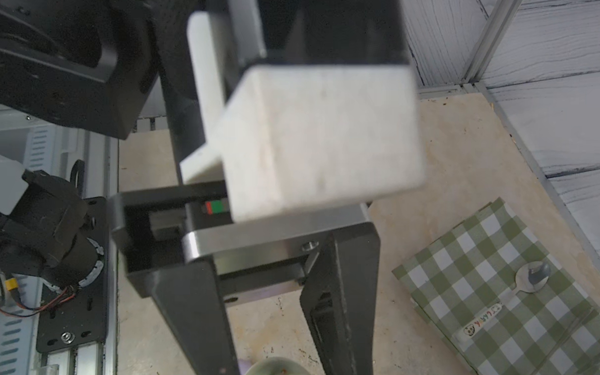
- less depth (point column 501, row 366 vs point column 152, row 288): Point column 152, row 288.
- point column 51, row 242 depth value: 0.347 metres.
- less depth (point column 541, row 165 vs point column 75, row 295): Point column 75, row 295.
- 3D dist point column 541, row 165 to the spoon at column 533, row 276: 0.247 metres.
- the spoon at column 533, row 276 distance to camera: 0.431 metres.
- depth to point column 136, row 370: 0.385 metres.
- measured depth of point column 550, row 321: 0.409 metres.
